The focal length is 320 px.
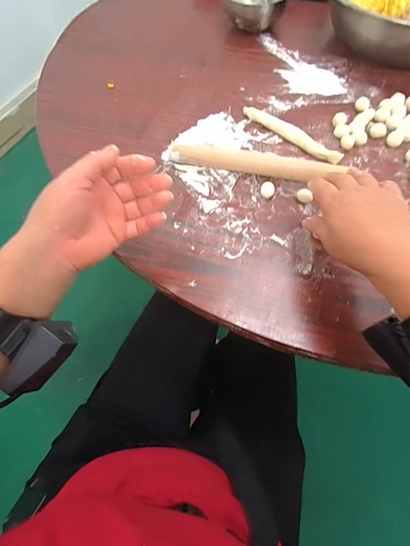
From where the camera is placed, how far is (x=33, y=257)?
257 mm

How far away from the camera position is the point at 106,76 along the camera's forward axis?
59.6cm

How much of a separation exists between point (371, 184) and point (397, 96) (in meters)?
0.322

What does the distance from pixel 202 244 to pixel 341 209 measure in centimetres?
17.1

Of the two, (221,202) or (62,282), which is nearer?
(62,282)

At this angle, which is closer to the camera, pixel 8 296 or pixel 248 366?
pixel 8 296

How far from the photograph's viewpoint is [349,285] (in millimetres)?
367

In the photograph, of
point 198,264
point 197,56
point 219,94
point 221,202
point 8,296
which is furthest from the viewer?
point 197,56

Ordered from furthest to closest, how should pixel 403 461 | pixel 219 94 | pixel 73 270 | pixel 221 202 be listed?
pixel 403 461 > pixel 219 94 > pixel 221 202 > pixel 73 270

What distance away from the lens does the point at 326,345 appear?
0.334m

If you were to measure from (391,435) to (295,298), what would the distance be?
3.115ft

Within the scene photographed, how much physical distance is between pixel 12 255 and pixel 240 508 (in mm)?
329

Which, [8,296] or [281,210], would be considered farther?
[281,210]

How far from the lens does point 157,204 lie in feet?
1.047

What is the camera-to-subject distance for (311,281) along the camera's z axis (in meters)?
0.372

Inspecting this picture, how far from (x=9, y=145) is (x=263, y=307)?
6.155 ft

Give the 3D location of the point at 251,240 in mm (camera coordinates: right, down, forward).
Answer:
(59, -42, 401)

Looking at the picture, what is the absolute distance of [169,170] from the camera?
46.9cm

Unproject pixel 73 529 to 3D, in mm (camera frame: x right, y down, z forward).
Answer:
(-81, 158, 198)

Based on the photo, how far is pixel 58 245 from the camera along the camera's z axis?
0.264m

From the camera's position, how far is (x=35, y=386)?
0.931 ft

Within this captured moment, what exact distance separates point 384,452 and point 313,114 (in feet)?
3.406

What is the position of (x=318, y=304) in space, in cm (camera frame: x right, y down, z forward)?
(12.9, 3.6, 35.8)
